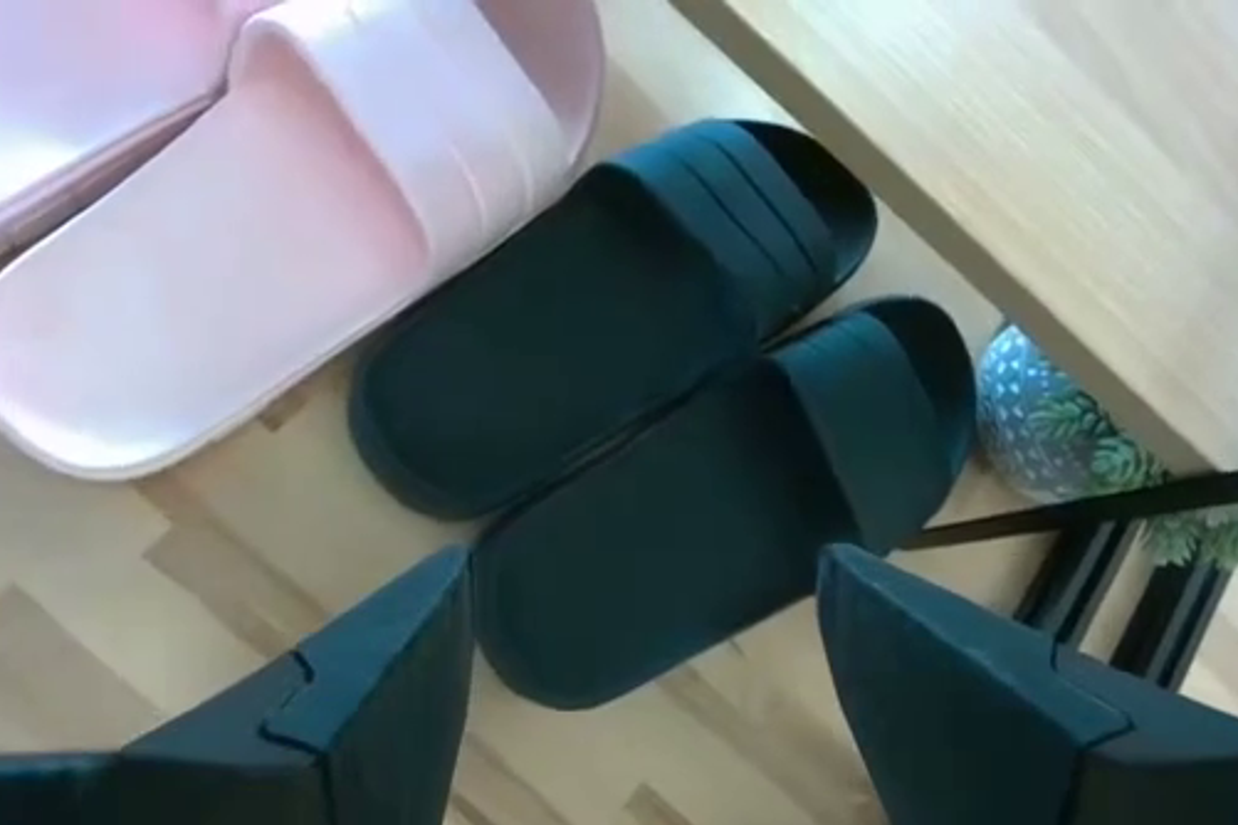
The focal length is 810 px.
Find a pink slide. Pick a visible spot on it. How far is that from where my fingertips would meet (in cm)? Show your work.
Where the fingertips would meet: at (669, 583), depth ≈ 10.9 cm
Pink slide: at (389, 139), depth ≈ 24.1 cm
Forward = object depth - fingertip depth = 24.1 - 10.9 = 13.2 cm
Right of the fingertips ≈ -7.1 cm
Down from the fingertips ≈ -11.1 cm
Distance = √(forward² + right² + down²) = √(13.2² + (-7.1)² + (-11.1)²) = 18.7 cm
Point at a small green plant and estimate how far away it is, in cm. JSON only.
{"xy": [1234, 534], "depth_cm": 28.3}
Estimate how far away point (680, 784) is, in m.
0.300
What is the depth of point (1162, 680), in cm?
37.4
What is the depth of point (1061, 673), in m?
0.071
